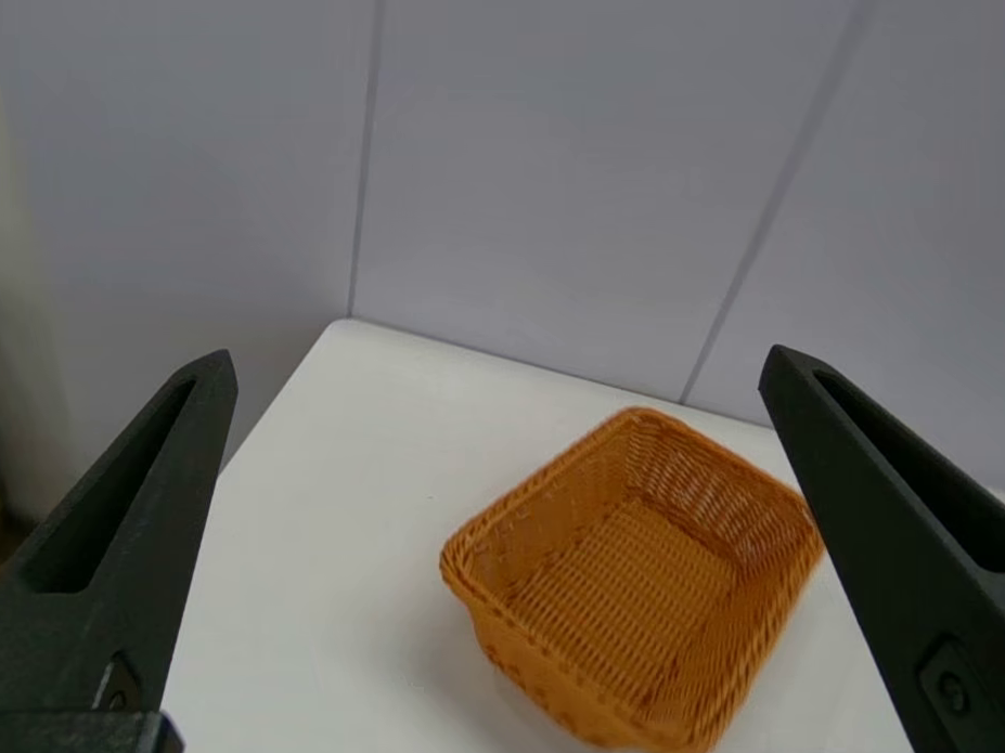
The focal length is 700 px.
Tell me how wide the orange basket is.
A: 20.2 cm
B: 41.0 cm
A

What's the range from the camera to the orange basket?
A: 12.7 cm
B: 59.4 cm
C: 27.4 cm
B

